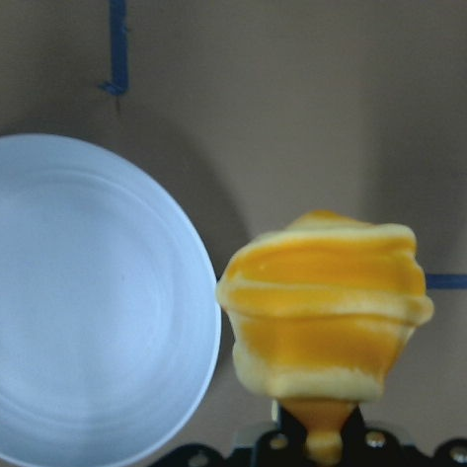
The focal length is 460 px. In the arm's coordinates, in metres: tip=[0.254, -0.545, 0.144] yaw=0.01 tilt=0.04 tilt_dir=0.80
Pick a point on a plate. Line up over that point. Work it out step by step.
Plate: at (92, 313)
Spot straight below the gripper: (313, 403)
Offset right in the image: about -0.126 m
Offset up in the image: about 0.005 m
Image right, in the arm's axes = (cos(yaw), sin(yaw)) = (cos(0.01), sin(0.01)) = (1.000, 0.010)
Image up, in the arm's axes = (-sin(yaw), cos(yaw)) = (-0.010, 1.000)
Move = offset right * image right + offset up * image up = -0.126 * (1.000, 0.010) + 0.005 * (-0.010, 1.000) = (-0.126, 0.004) m
Target = tip + move = (0.254, -0.545) + (-0.126, 0.004) = (0.128, -0.541) m
Length of the move = sqrt((-0.126)^2 + 0.004^2) = 0.126 m
Already lined up (within 0.02 m)? 0.126 >= 0.02, so no
